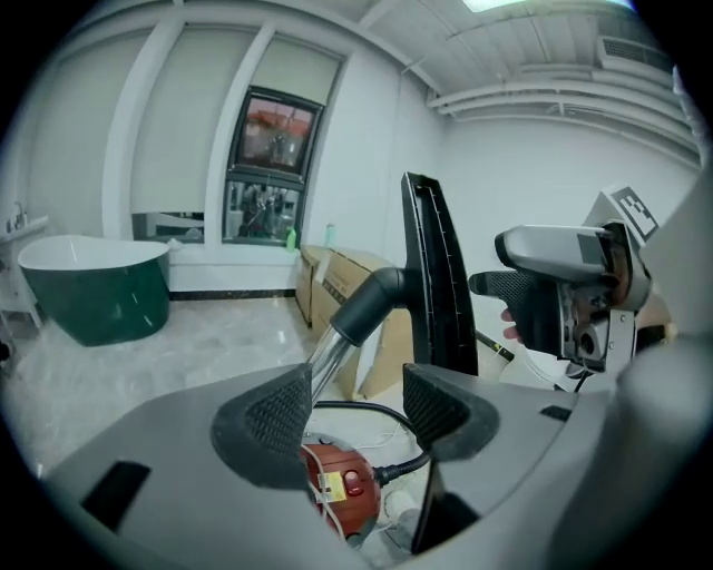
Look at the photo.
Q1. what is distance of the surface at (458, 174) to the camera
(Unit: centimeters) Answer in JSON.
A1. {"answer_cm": 167.3}

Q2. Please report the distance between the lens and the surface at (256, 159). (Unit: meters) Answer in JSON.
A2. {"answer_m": 1.174}

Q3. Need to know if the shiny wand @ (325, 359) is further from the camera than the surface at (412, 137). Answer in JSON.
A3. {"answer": false}

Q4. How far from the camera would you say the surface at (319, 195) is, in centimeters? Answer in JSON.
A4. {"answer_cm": 133.2}

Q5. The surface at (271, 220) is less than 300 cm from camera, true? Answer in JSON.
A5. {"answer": true}

